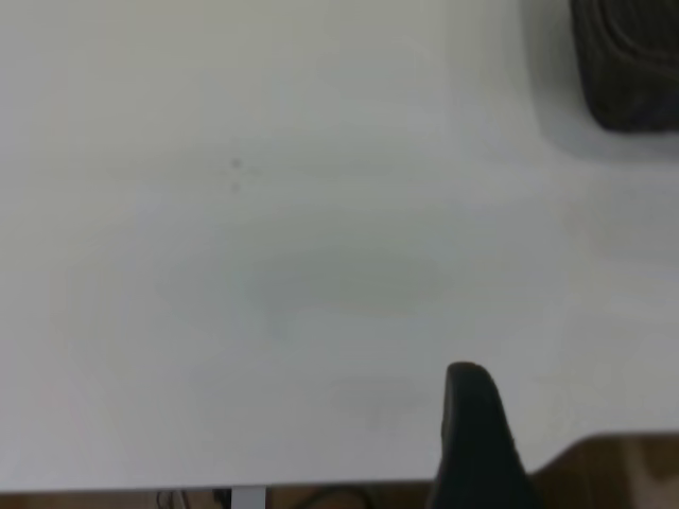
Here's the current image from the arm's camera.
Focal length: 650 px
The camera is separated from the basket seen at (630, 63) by 43.7 centimetres.
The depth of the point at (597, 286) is 45.1 centimetres.
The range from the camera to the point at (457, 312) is 44.5 centimetres.
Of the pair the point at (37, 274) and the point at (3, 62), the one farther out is the point at (3, 62).
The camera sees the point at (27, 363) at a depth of 43.5 centimetres.
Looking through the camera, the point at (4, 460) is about 41.0 centimetres away.
